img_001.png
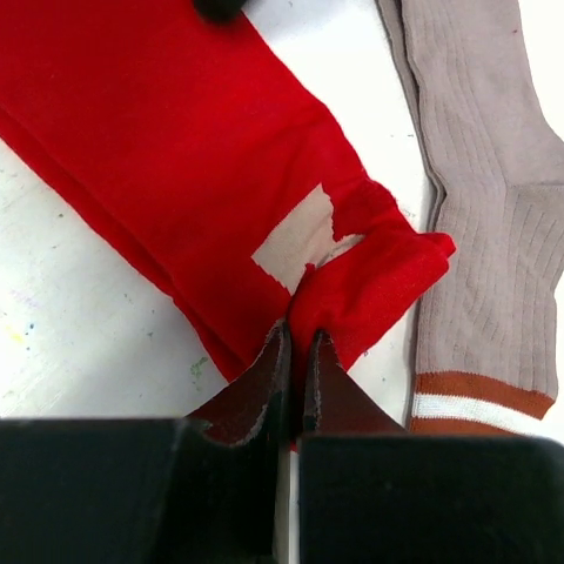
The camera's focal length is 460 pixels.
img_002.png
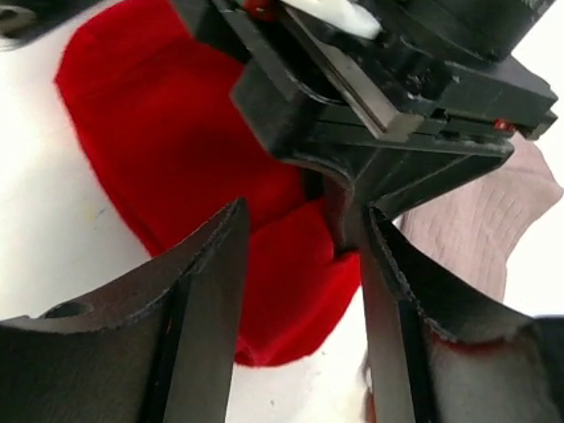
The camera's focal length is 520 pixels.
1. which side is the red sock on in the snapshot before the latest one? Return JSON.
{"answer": "left"}
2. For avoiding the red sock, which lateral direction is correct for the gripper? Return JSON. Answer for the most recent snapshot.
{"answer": "right"}
